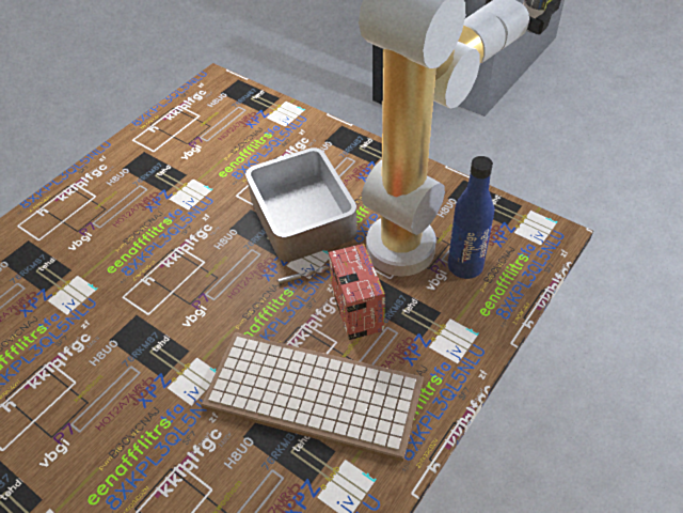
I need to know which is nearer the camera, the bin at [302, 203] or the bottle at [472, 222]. The bottle
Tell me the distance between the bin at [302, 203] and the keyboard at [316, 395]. Approx. 15.7 inches
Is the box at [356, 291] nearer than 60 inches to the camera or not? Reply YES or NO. YES
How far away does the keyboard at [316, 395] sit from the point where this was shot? Approx. 38.5 inches
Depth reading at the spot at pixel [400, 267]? Approx. 43.6 inches
